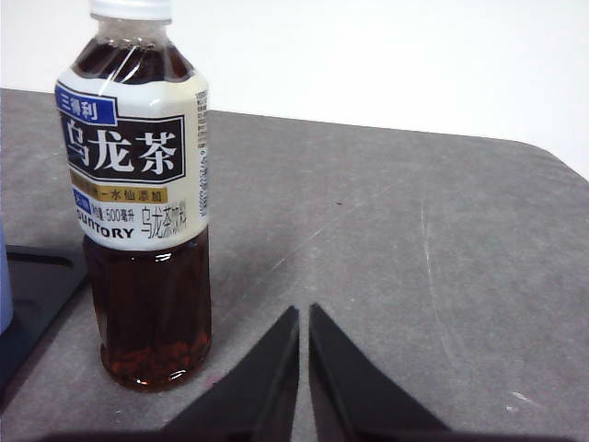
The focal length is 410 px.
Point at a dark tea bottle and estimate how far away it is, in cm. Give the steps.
Position in the image: (143, 203)
Opposite edges: (73, 196), (206, 193)
Size in the image = sqrt((206 - 73)^2 + (196 - 193)^2) = 133 px
Real size: about 5.8 cm
Distance = focal length * real size / size in the image = 410 * 5.8 / 133 = 17.9 cm
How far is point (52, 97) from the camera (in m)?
0.659
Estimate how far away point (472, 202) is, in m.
0.500
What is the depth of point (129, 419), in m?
0.222
